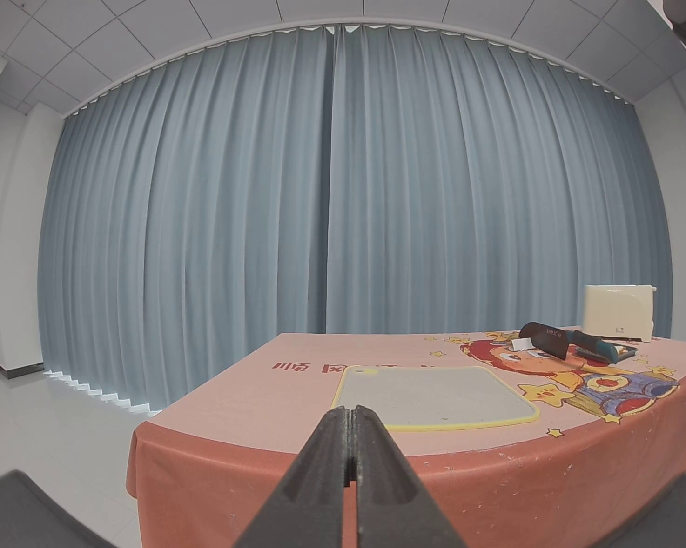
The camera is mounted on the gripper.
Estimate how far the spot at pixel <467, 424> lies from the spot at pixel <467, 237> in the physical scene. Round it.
about 4 feet
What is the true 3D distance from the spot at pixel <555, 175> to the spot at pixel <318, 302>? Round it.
about 6 feet
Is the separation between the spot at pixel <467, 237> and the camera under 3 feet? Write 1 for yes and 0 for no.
0
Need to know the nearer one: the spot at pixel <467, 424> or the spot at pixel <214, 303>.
the spot at pixel <467, 424>
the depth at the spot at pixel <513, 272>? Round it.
about 4 feet
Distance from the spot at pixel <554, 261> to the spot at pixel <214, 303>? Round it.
about 7 feet
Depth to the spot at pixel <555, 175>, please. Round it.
about 4 feet
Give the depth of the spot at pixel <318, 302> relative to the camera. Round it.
about 4 feet
